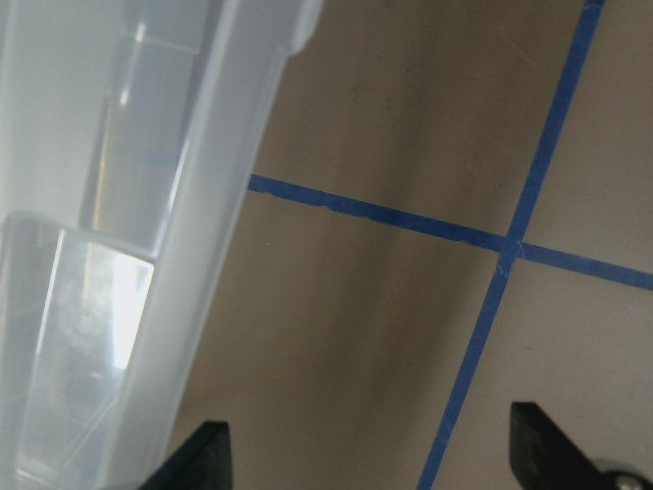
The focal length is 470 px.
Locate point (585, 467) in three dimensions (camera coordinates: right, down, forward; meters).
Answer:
(0.059, 0.053, 0.110)

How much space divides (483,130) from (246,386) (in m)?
0.223

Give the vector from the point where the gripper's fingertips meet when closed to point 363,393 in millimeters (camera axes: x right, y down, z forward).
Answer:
(10, 42, 157)

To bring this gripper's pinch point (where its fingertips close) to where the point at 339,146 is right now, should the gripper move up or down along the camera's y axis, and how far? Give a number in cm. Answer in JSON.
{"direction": "up", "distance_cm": 11.6}

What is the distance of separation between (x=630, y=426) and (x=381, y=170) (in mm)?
237

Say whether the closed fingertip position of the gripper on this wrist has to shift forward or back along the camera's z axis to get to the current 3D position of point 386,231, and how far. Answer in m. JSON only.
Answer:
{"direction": "forward", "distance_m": 0.128}

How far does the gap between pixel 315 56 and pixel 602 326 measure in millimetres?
239

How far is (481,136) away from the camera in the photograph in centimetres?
27.0

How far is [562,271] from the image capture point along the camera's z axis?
11.30 inches

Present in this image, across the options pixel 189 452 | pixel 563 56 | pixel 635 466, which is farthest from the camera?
pixel 635 466

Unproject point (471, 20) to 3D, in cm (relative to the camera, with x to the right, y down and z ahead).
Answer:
(7.6, -12.0, 25.6)

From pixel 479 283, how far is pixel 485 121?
0.318ft

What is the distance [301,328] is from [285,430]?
0.078m

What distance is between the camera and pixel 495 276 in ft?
0.953

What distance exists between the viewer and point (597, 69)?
258 mm

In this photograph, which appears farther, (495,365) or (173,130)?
(495,365)

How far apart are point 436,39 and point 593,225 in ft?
0.466

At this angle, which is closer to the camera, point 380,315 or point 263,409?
point 380,315

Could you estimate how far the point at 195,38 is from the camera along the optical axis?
0.262 meters

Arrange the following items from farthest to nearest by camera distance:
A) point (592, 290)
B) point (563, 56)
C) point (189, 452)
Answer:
point (592, 290)
point (563, 56)
point (189, 452)

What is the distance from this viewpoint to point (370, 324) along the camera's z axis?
30.3cm

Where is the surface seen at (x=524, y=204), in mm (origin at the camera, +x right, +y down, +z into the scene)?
(114, -22, 278)

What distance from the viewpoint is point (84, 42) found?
0.258 m

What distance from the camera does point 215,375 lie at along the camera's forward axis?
12.55 inches

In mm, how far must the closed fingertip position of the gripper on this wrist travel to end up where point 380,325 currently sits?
145

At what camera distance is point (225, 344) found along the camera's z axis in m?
0.313
